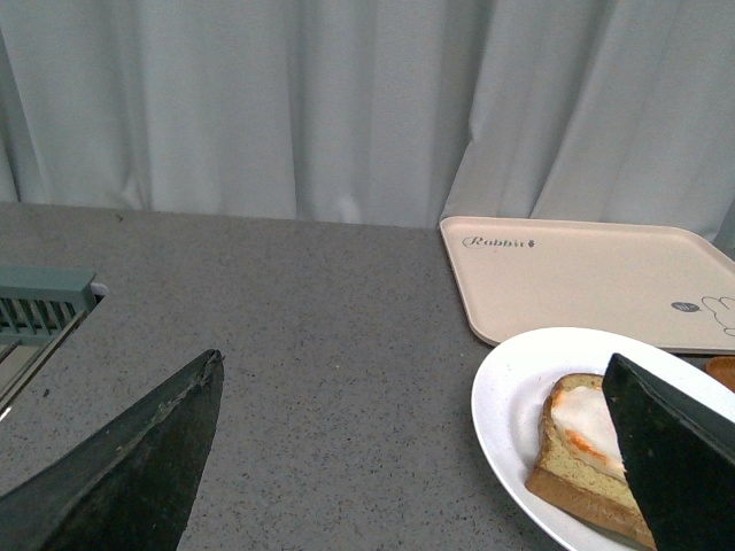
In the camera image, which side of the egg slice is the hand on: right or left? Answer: left
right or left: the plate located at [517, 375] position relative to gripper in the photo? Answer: right
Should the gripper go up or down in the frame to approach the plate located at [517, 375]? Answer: down
